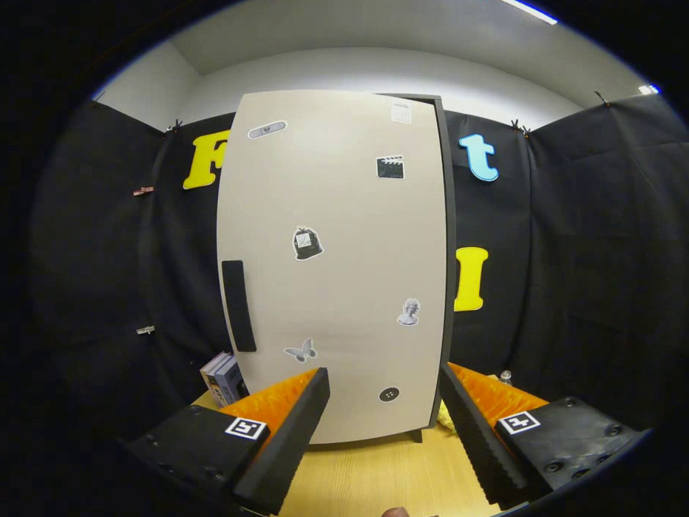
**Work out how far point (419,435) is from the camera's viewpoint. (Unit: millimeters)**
Maybe 471 millimeters.

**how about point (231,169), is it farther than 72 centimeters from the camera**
No

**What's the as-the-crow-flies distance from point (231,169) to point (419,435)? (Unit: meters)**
Around 0.799 meters, point to point.

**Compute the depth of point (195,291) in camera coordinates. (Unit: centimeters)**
About 81.0 centimeters.

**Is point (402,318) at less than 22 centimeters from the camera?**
No

